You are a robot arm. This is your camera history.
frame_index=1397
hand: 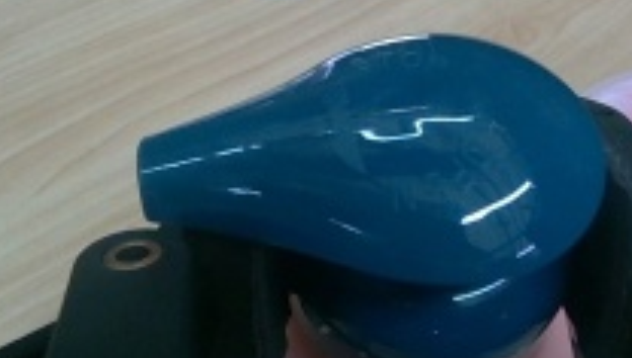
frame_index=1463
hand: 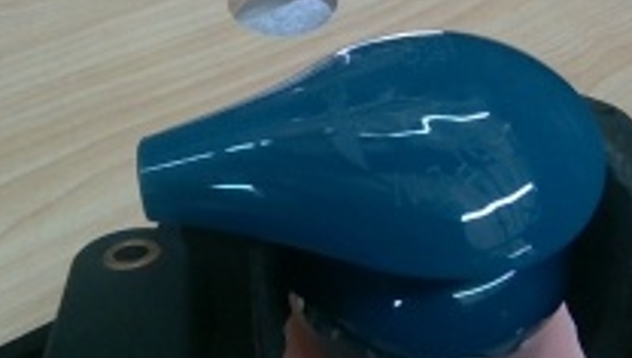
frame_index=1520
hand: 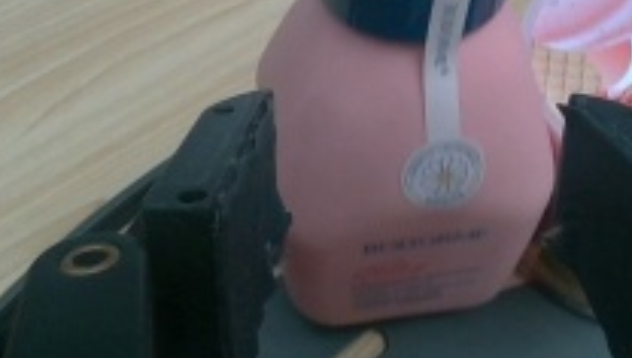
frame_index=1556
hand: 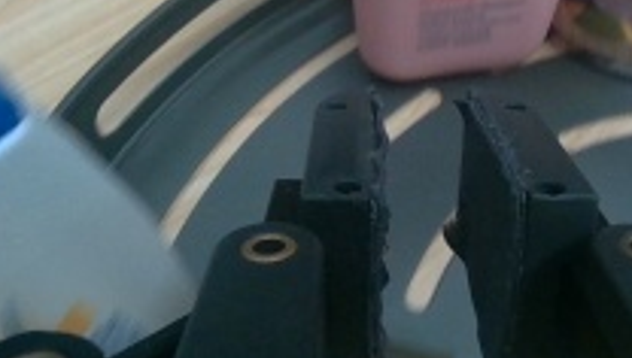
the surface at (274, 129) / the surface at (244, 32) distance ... 1.8 in.
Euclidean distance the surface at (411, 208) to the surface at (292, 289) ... 5.8 in.
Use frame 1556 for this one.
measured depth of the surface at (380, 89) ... 9.3 in.
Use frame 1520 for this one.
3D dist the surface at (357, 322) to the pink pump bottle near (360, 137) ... 3.3 in.
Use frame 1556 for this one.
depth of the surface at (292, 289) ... 2.6 in.
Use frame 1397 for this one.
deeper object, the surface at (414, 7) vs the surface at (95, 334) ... The surface at (414, 7).
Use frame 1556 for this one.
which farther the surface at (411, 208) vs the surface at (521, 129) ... The surface at (411, 208).
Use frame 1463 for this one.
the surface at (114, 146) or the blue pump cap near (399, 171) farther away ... The surface at (114, 146).
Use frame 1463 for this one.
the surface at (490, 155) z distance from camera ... 2.8 in.
